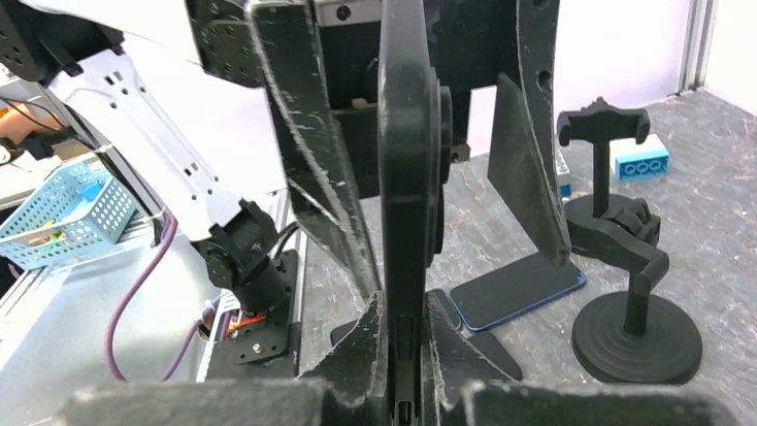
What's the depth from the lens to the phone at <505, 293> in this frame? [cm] The depth is 51.0 centimetres.
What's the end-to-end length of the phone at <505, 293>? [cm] It measures roughly 14.4 centimetres.
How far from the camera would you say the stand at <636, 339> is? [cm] It's 41.4 centimetres away.
